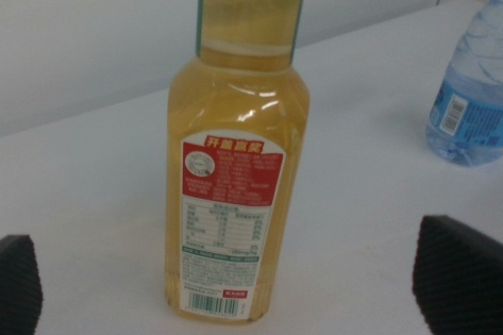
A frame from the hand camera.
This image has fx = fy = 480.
<question>In 3D, how far are the fingertips from the bottle near (231, 154)?</question>
<answer>Approximately 7.7 centimetres</answer>
